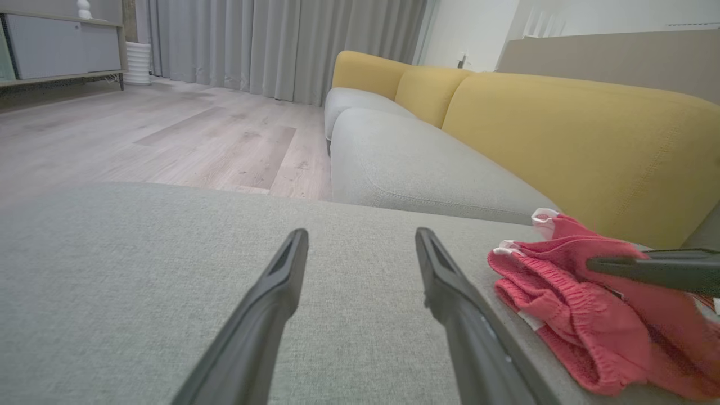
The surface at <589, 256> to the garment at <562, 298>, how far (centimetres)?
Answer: About 3.9 centimetres.
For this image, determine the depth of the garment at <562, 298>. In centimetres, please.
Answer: About 20.8 centimetres.
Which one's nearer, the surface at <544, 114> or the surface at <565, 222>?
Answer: The surface at <565, 222>.
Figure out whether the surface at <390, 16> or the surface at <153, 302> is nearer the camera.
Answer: The surface at <153, 302>.
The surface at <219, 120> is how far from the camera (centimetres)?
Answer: About 197.7 centimetres.
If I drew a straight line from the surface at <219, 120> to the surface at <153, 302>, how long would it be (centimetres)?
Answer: About 212.8 centimetres.
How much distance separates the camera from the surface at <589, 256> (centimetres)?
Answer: About 21.0 centimetres.
